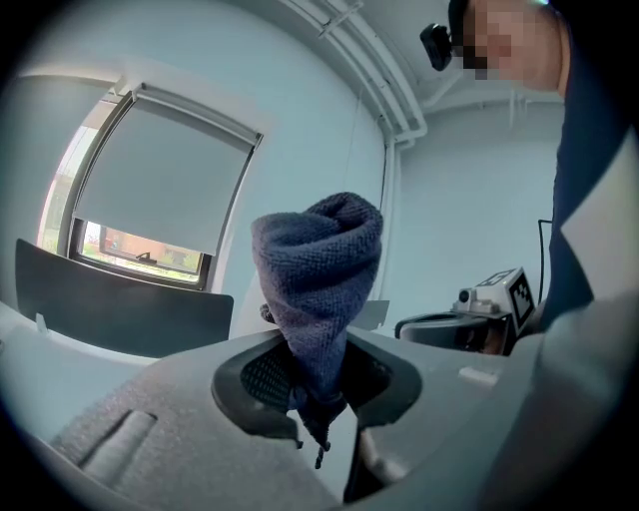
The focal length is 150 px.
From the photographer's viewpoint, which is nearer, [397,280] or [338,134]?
[338,134]

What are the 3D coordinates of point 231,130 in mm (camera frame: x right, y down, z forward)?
(-427, -602, 543)

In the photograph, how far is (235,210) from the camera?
579 millimetres

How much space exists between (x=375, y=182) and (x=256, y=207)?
105.8 centimetres

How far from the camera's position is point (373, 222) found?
0.208 feet

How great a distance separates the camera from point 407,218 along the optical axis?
1260mm

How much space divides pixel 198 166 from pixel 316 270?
2.613ft

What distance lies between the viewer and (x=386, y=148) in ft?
4.299

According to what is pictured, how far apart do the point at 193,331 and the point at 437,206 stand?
1.744 m

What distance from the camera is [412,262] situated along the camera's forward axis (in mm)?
1160

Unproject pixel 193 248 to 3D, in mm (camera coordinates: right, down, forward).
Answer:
(-530, -27, 525)

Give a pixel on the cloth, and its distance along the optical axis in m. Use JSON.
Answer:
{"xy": [318, 269], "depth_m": 0.059}

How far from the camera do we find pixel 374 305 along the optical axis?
98.7 centimetres

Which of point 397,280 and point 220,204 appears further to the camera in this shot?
point 397,280

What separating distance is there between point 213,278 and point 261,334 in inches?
26.01

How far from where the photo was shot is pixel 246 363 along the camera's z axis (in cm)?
5.6

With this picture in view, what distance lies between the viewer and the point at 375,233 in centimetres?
6.4

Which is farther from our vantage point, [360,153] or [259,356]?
[360,153]
